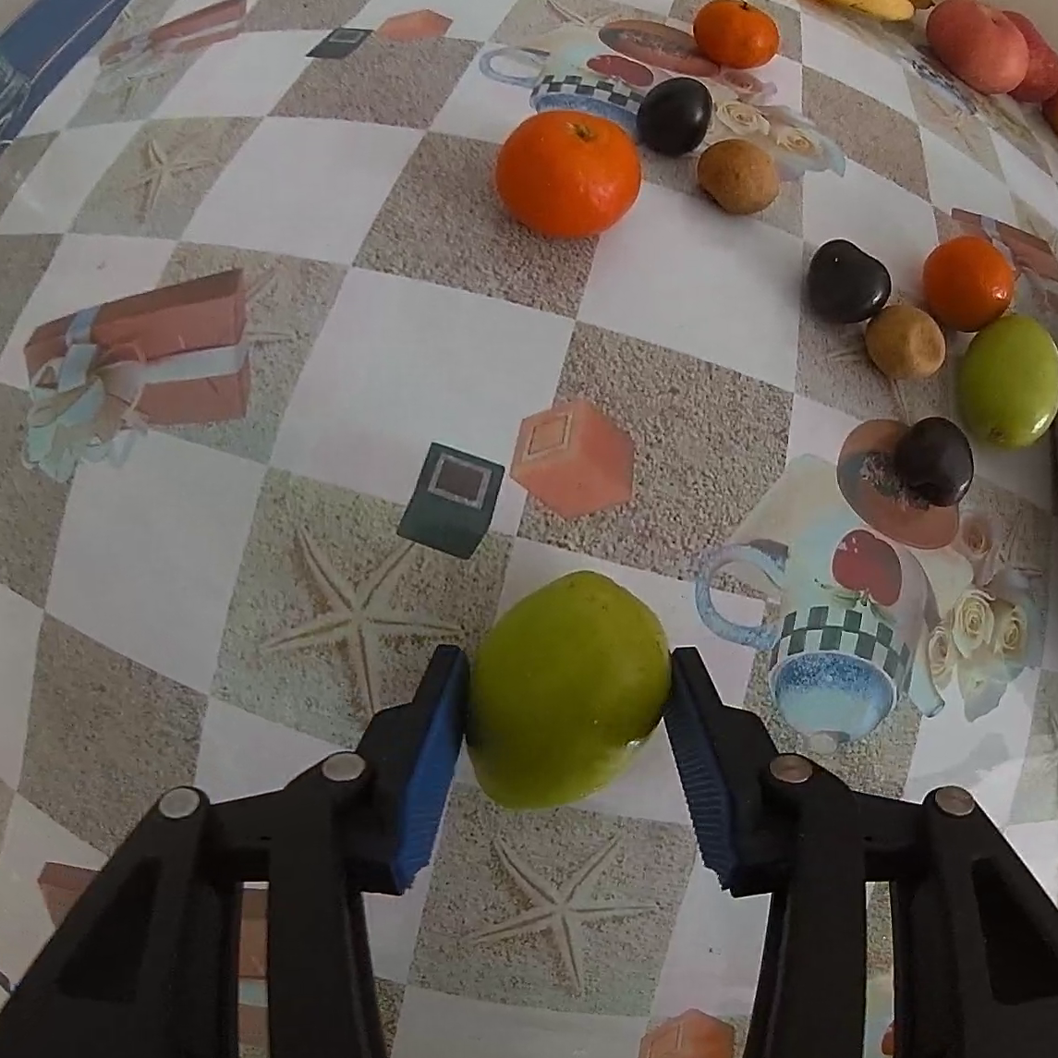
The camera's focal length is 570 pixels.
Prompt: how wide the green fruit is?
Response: I'd say 3.8 cm.

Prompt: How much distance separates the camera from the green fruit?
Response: 9.6 cm.

